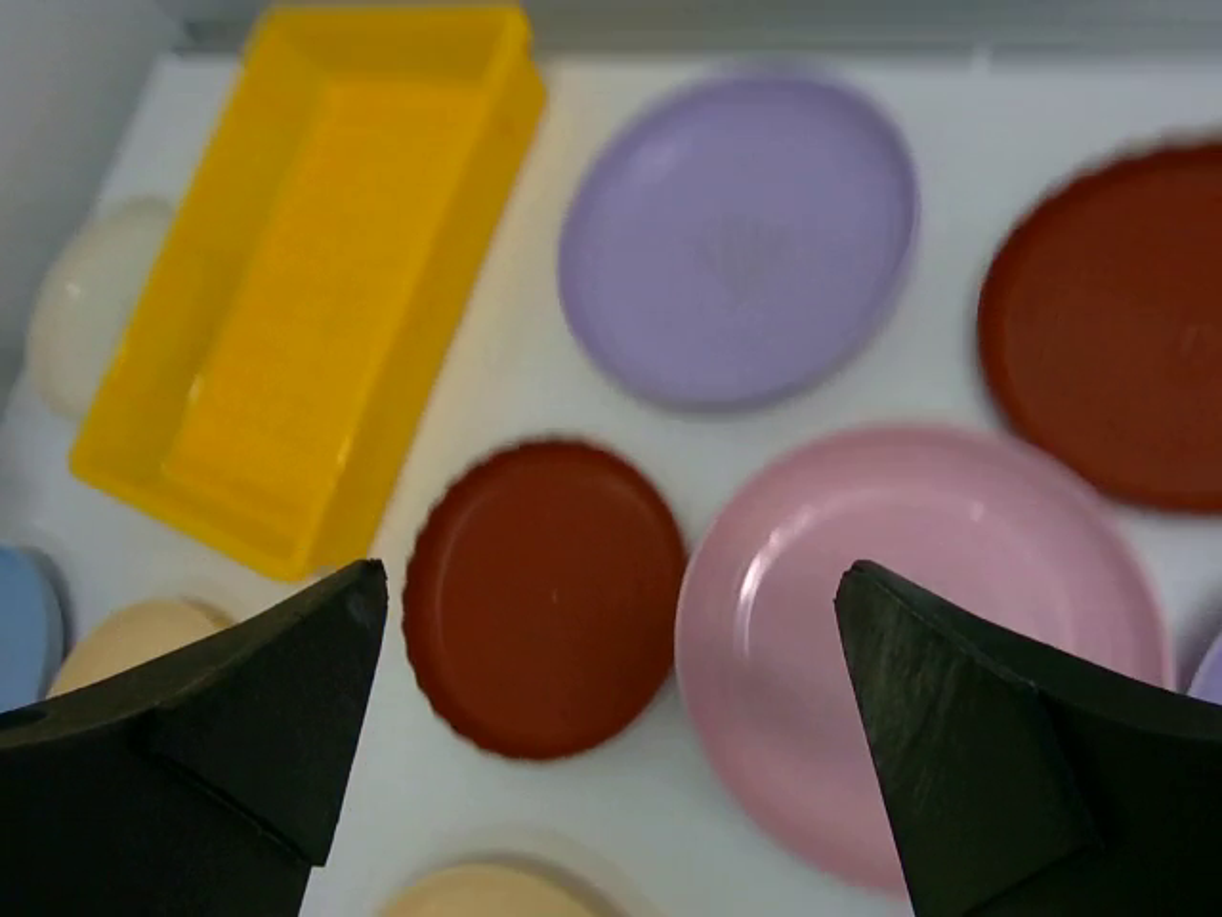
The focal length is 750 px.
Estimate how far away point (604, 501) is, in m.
0.413
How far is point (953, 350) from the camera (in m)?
0.365
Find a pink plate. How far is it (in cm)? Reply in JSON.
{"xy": [969, 514], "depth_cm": 34.4}
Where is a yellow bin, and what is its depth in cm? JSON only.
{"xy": [260, 400], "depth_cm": 54.2}
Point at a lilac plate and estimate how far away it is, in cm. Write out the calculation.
Pixel: (736, 243)
Opposite edges: (562, 240), (911, 240)
Apparent span = 911 - 562 = 349 px
True span ≈ 19.6 cm
Distance from the camera = focal length × true span / apparent span = 750 × 19.6 / 349 = 42.1 cm
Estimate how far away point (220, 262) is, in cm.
56.8
